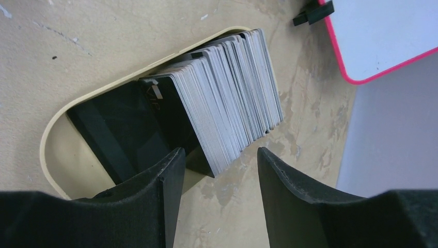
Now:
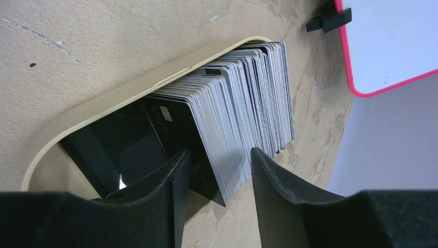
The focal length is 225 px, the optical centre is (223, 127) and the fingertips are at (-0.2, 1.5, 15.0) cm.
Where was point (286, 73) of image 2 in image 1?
[268, 57]
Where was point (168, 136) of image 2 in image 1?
[161, 115]
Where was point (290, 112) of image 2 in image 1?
[275, 92]
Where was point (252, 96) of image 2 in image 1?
[234, 75]
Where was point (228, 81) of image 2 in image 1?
[209, 61]
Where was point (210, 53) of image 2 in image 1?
[196, 41]
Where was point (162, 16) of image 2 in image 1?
[159, 16]
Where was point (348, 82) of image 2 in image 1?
[340, 70]
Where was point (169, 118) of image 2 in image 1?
[160, 96]
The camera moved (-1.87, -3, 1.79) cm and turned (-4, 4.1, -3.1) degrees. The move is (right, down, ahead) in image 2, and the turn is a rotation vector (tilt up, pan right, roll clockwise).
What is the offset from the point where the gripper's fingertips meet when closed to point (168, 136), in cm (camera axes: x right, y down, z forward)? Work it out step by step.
Match in image 1: (161, 115)
Lens distortion: small
With the camera's turn undone = (161, 115) rotated by (4, -4.1, 3.1) degrees = (144, 95)
Parallax in y = 95 − 136 = -41 px
Pixels from centre = 95 − 127 = -32 px
Depth = (focal length × move down − pixels from centre × move ahead) / parallax = (225 × (-3) − (-32) × 1.79) / (-41) = (-675 − (-57.28)) / (-41) = -617.72 / (-41) = 15.1 cm
Right of the camera = (x − centre x) × depth / focal length = (168 − 223) × 15.1 / 225 = -3.7 cm
Down from the camera = (y − centre y) × depth / focal length = (136 − 127) × 15.1 / 225 = 0.6 cm
Offset = (right, down, depth) − fingertips = (-3.7, 0.6, 15.1) − (-0.2, 1.5, 15.0) = (-3.5, -0.9, 0.1) cm
Between the fingers? maybe
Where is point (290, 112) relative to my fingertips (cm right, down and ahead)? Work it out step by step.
Match in image 1: (275, 92)
Lens distortion: small
With the camera's turn undone = (275, 92) rotated by (4, -4.1, 3.1) degrees = (261, 79)
Parallax in y = 79 − 112 = -33 px
Pixels from centre = 79 − 127 = -48 px
Depth = (focal length × move down − pixels from centre × move ahead) / parallax = (225 × (-3) − (-48) × 1.79) / (-33) = (-675 − (-85.92)) / (-33) = -589.08 / (-33) = 17.9 cm
Right of the camera = (x − centre x) × depth / focal length = (290 − 223) × 17.9 / 225 = 5.3 cm
Down from the camera = (y − centre y) × depth / focal length = (112 − 127) × 17.9 / 225 = -1.2 cm
Offset = (right, down, depth) − fingertips = (5.3, -1.2, 17.9) − (-0.2, 1.5, 15.0) = (5.5, -2.7, 2.9) cm
Between the fingers? no
